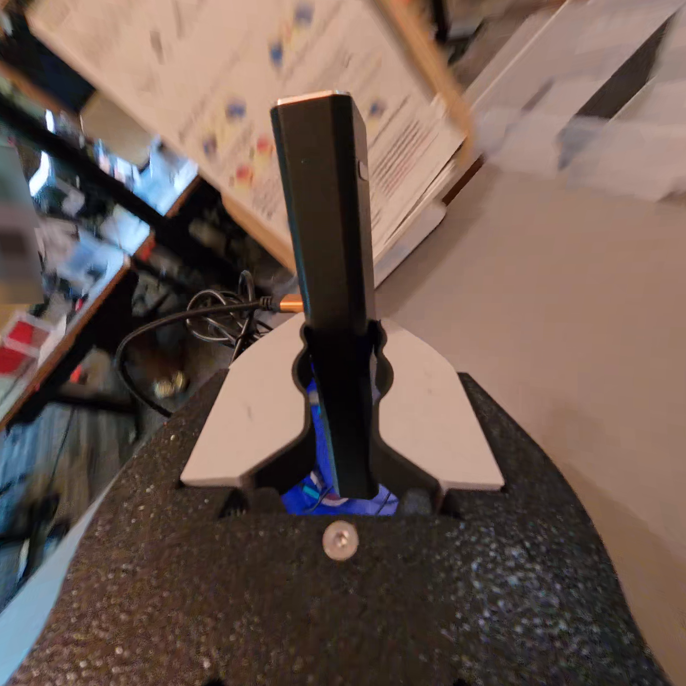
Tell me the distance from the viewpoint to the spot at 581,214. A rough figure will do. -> 41cm
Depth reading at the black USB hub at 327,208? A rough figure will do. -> 9cm
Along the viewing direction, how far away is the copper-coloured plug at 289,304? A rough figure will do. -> 14cm
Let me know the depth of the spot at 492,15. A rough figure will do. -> 181cm
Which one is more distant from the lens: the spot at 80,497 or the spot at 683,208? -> The spot at 80,497
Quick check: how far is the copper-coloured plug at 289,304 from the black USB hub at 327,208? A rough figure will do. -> 6cm
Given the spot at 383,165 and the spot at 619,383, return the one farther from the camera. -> The spot at 383,165
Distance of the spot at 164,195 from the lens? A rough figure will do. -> 139cm
